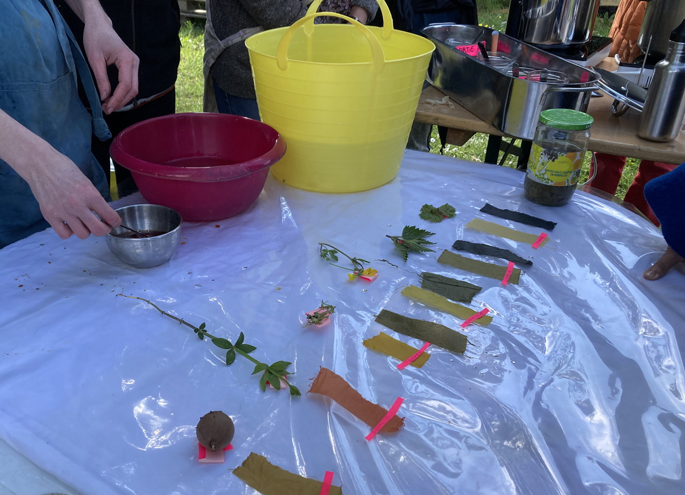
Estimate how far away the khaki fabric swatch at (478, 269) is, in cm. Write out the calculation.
Endpoints: (439, 256), (519, 277)
True size ≈ 16.0 cm
Size in the image = √((519 − 439)² + (277 − 256)²) = 83 px
Focal length ≈ 490 px
Distance = focal length × true size / size in the image = 490 × 16.0 / 83 = 94.5 cm
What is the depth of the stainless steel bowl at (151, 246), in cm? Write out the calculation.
Endpoints: (105, 236), (181, 236)
True size ≈ 14.0 cm
Size in the image = 181 − 105 = 76 px
Distance = focal length × true size / size in the image = 490 × 14.0 / 76 = 90.3 cm
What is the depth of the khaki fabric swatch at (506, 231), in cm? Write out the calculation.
Endpoints: (469, 222), (535, 240)
True size ≈ 15.0 cm
Size in the image = √((535 − 469)² + (240 − 222)²) = 68 px
Distance = focal length × true size / size in the image = 490 × 15.0 / 68 = 108.1 cm
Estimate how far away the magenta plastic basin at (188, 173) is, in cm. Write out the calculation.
Endpoints: (110, 151), (285, 151)
True size ≈ 38.4 cm
Size in the image = 285 − 110 = 175 px
Distance = focal length × true size / size in the image = 490 × 38.4 / 175 = 107.5 cm
